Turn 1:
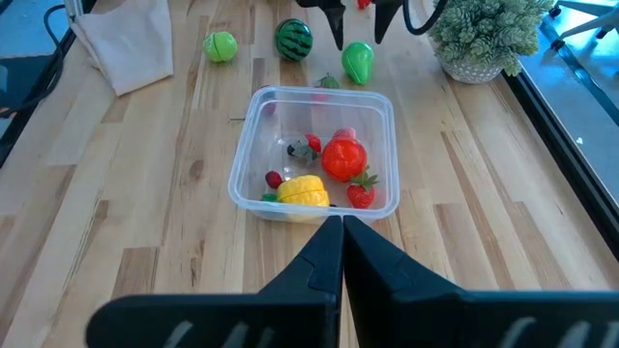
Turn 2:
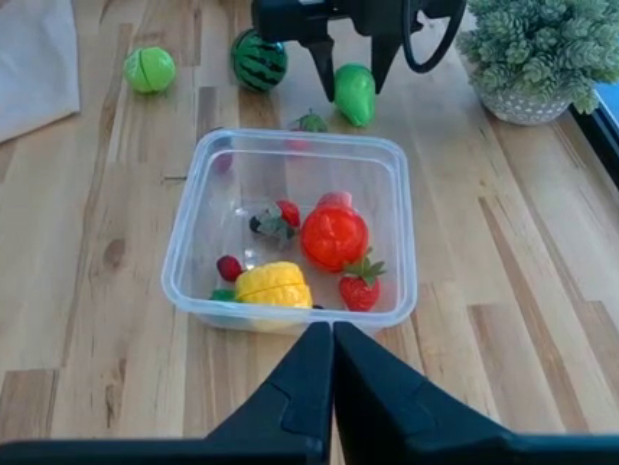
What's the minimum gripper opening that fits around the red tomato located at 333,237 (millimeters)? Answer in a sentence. My estimate is 54 millimetres.
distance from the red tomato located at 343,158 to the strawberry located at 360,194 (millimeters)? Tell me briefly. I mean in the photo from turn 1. roughly 46 millimetres
